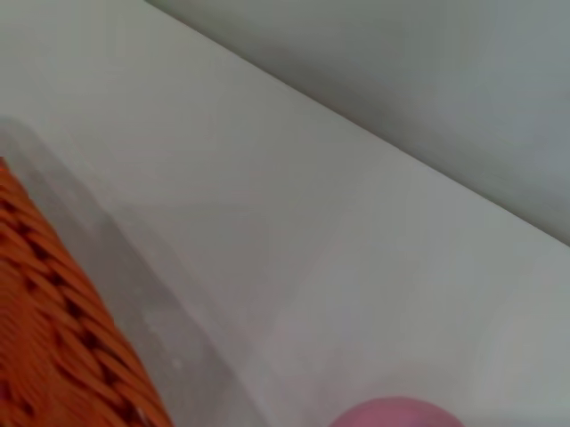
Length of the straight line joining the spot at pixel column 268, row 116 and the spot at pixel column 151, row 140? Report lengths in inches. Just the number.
2.8
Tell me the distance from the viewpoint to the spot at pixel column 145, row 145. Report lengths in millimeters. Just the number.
304
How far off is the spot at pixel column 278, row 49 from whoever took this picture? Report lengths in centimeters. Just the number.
34.4
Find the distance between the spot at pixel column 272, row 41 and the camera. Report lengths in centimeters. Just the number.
34.1
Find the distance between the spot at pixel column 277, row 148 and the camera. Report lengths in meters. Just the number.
0.314
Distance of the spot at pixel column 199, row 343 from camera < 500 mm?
yes
